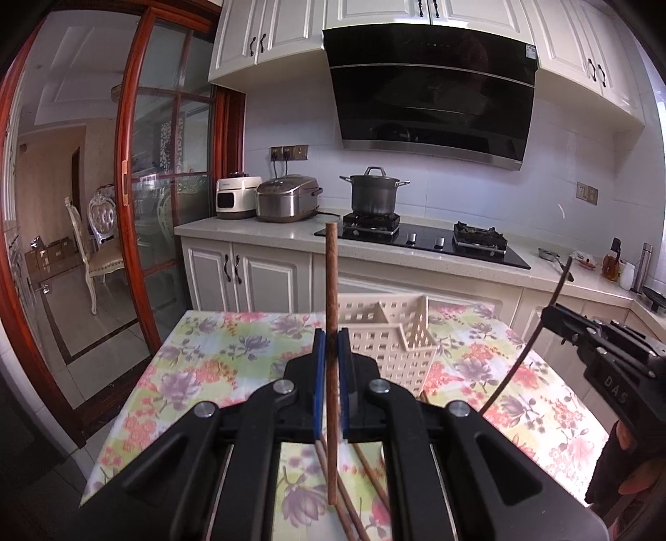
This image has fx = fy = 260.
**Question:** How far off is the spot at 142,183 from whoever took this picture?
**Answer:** 101.0 centimeters.

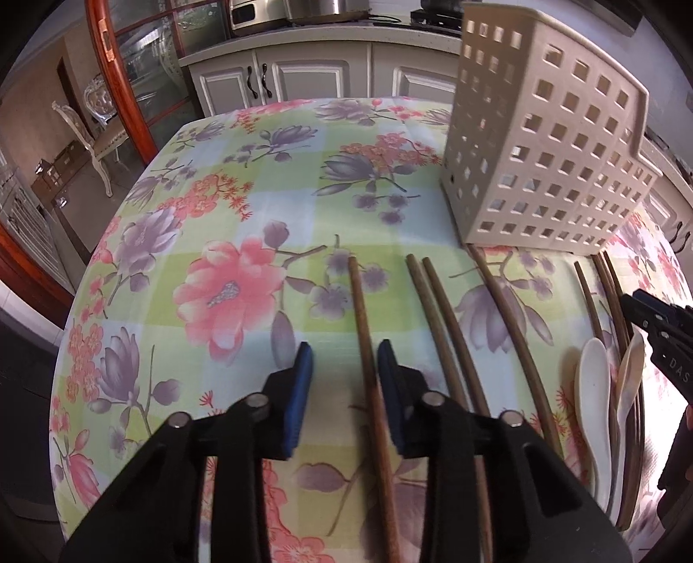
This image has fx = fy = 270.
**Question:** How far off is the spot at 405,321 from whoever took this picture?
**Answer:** 14.0 centimeters.

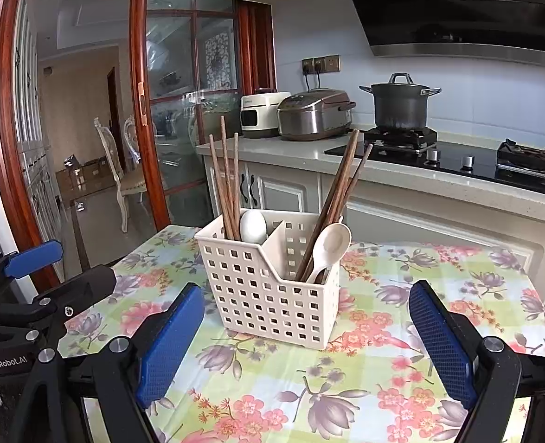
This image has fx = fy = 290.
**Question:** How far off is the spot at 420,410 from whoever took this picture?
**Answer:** 21.9 centimeters.

